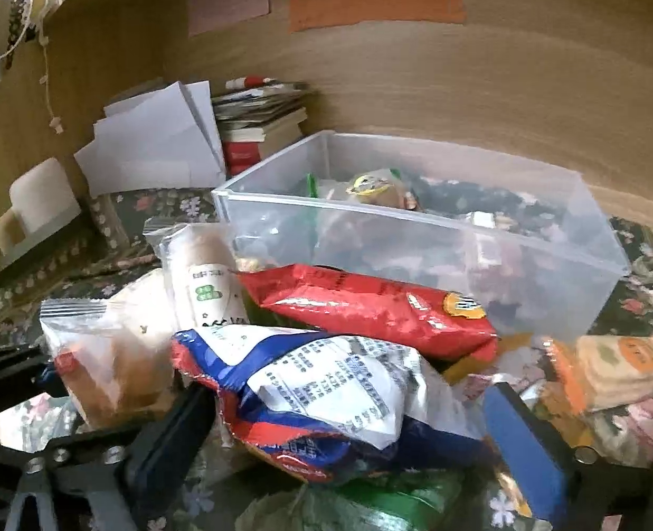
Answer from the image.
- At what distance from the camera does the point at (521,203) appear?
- ~29.2 centimetres
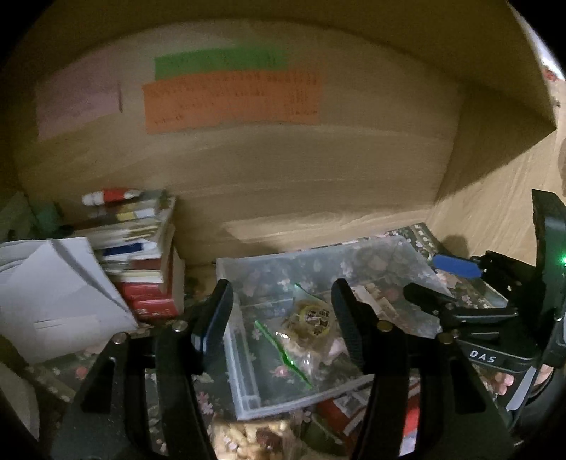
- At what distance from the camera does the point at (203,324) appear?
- ~7.7 centimetres
